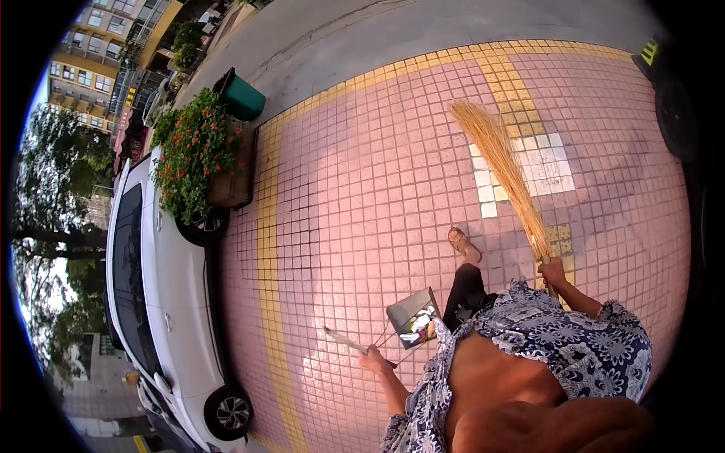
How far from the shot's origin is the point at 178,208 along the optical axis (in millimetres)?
1661

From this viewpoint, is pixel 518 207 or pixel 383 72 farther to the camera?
pixel 383 72

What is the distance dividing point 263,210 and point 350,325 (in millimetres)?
1446

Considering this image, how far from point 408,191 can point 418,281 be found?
631 mm

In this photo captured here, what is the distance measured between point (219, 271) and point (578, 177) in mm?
3773

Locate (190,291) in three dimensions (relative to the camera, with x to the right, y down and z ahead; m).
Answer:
(-1.959, 0.725, 1.943)

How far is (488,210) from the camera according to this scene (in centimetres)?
134.1

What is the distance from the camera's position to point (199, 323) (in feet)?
6.421

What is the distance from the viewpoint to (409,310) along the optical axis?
117.2cm

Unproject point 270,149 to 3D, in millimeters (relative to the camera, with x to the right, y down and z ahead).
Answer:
(-1080, -852, 2338)

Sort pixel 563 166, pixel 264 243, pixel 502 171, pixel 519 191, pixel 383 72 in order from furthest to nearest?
pixel 264 243 → pixel 383 72 → pixel 563 166 → pixel 502 171 → pixel 519 191

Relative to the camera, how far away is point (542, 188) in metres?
1.196

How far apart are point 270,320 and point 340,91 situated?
7.873 feet

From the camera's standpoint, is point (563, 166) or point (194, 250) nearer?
point (563, 166)

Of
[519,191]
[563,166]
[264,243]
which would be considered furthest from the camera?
[264,243]

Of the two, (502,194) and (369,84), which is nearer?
(502,194)

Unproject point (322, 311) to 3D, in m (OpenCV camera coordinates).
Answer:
(-0.381, 0.716, 1.834)

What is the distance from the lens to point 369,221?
5.556 ft

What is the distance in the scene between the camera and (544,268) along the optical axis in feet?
1.830

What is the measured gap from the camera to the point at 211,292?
7.259 feet

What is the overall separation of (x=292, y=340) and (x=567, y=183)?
2.613 meters

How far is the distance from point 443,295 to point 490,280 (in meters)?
0.324

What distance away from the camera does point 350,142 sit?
1.860 meters
